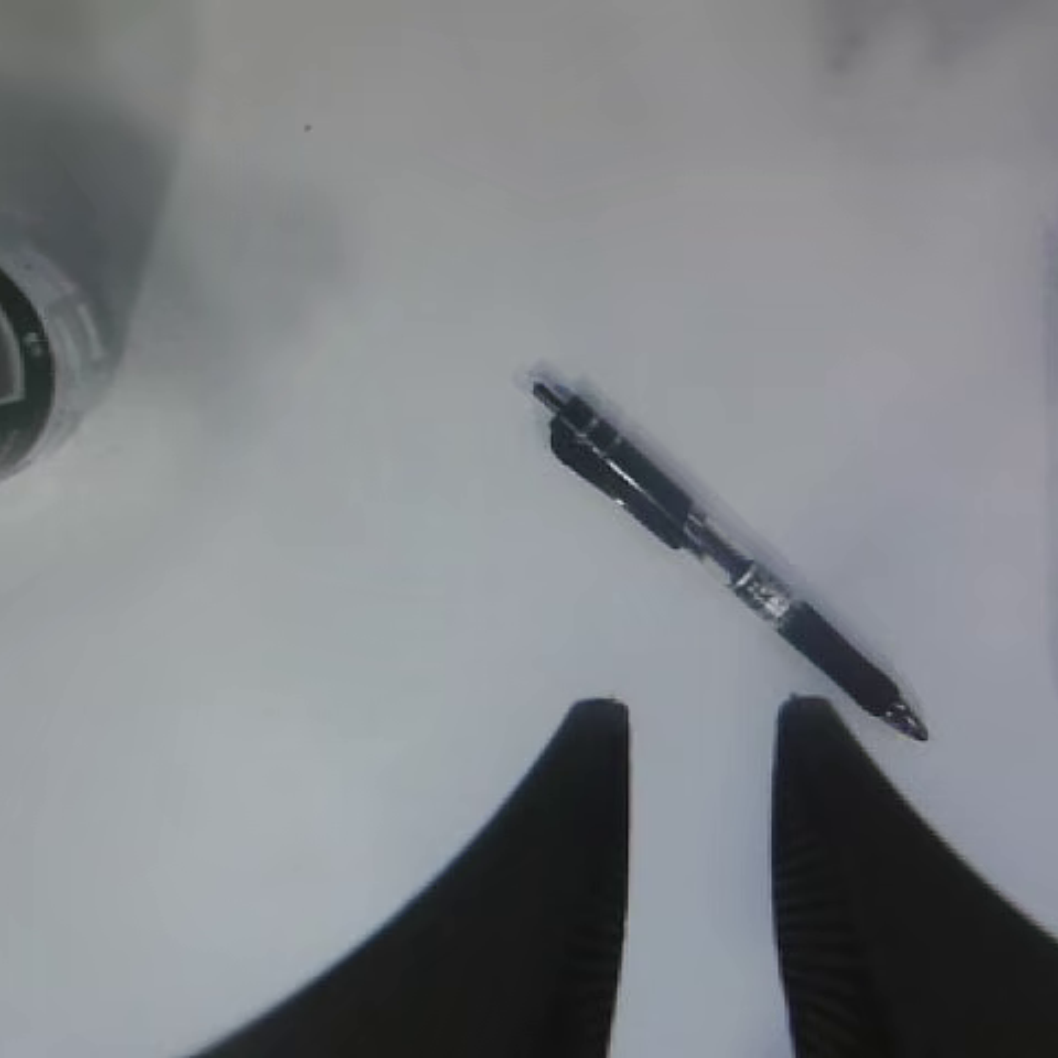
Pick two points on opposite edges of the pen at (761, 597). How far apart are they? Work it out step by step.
Actual size ≈ 14.6 cm
Endpoints: (533, 395), (920, 739)
Size in pixels = sqrt((920 - 533)^2 + (739 - 395)^2) = 518 px
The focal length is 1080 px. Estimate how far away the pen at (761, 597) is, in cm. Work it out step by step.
Distance from the camera = focal length * actual size / size in pixels = 1080 * 14.6 / 518 = 30.4 cm
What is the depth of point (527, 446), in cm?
29.0
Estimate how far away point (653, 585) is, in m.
0.301
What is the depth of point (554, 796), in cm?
9.4
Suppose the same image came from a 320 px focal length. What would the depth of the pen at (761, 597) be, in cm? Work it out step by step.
Distance from the camera = focal length * actual size / size in pixels = 320 * 14.6 / 518 = 9.0 cm
